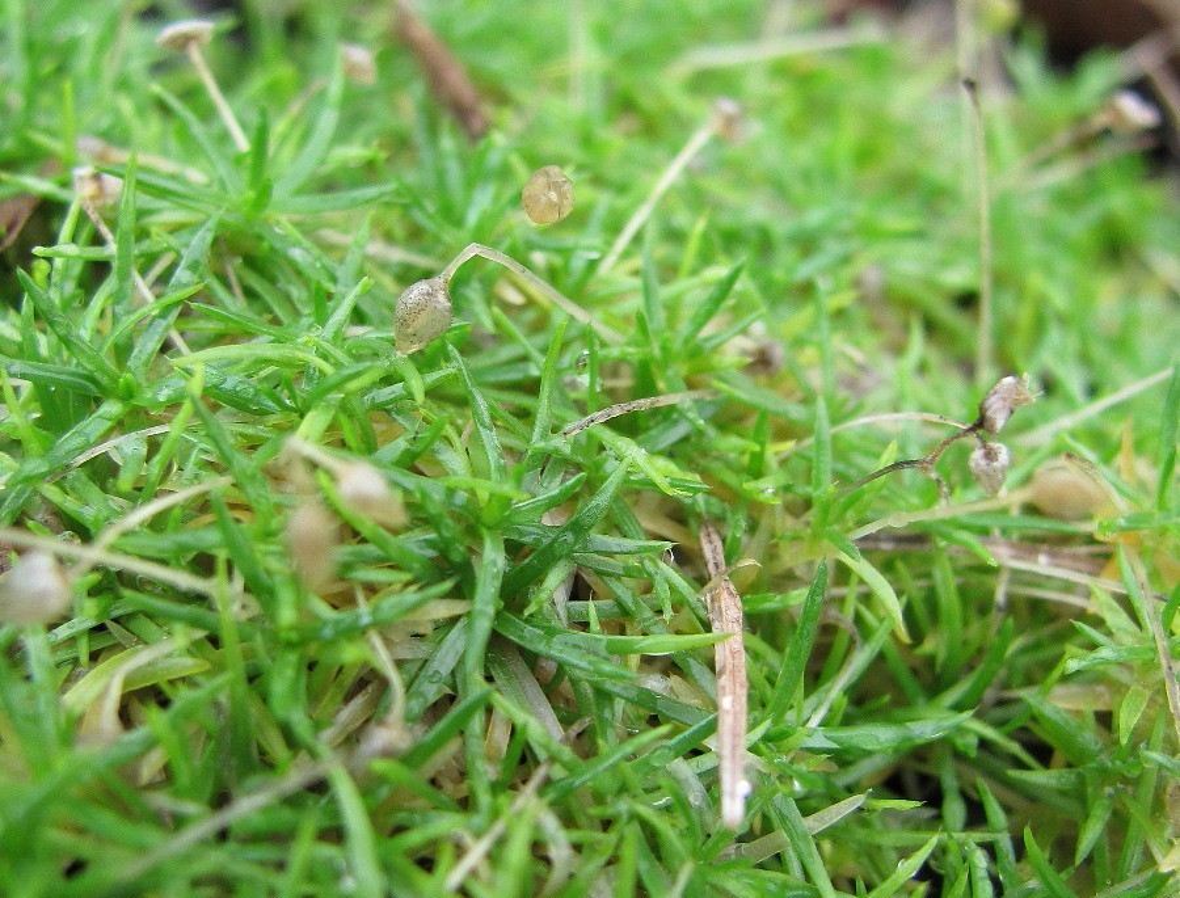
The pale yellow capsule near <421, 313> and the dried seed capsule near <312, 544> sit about 1.1 centimetres from each other.
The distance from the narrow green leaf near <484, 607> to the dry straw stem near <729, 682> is 0.9 centimetres.
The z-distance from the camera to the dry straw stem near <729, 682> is 5.2 centimetres.
